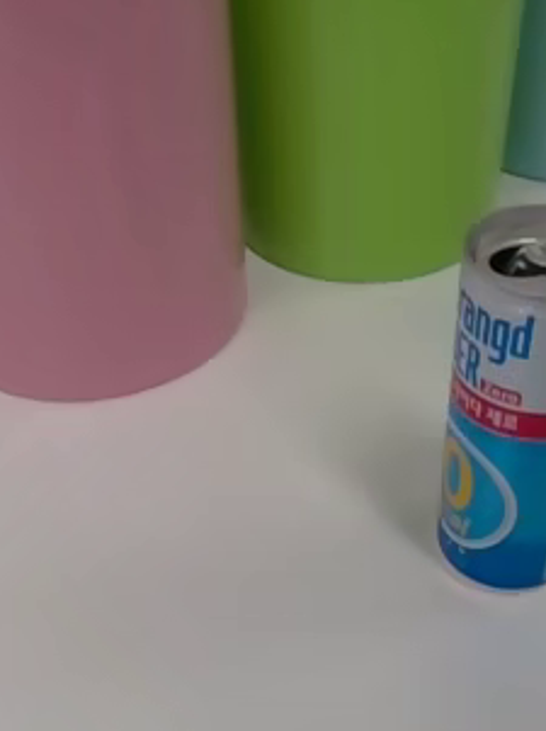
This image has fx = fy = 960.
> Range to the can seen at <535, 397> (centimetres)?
28.2 centimetres or so.
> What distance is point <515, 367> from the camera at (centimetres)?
That's 27.9 centimetres.
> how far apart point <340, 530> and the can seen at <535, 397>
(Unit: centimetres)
It's about 11.3 centimetres.
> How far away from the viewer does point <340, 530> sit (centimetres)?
Its depth is about 36.6 centimetres.
